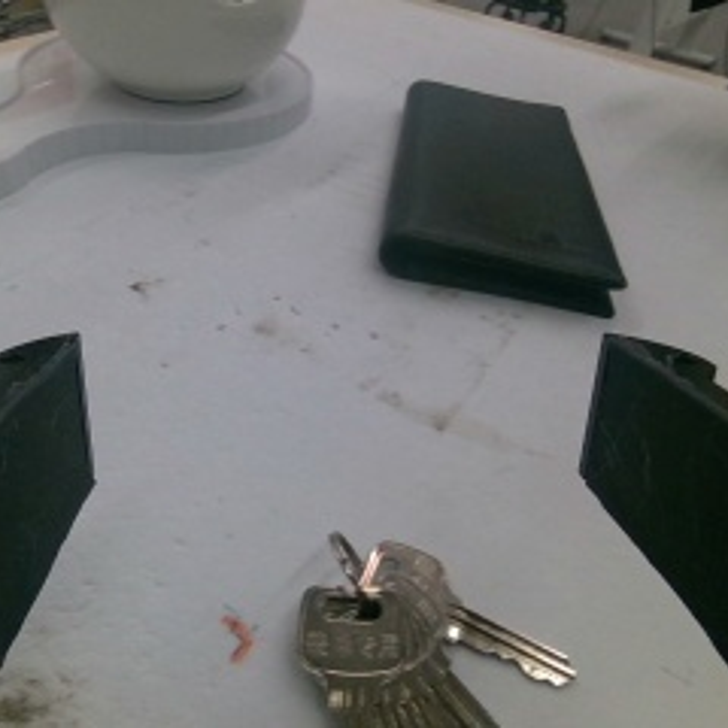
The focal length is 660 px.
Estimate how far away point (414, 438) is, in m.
0.20
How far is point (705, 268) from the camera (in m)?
0.29
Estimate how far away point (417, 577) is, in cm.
16.3
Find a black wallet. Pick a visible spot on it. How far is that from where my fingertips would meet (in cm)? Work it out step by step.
Where the fingertips would meet: pixel (335, 407), depth ~ 11.4 cm
Black wallet: pixel (495, 222), depth ~ 26.8 cm
Forward = object depth - fingertip depth = 26.8 - 11.4 = 15.4 cm
Right of the fingertips ~ 7.9 cm
Down from the fingertips ~ -6.5 cm
Total distance = sqrt(forward**2 + right**2 + down**2) = sqrt(15.4**2 + 7.9**2 + (-6.5)**2) = 18.5 cm
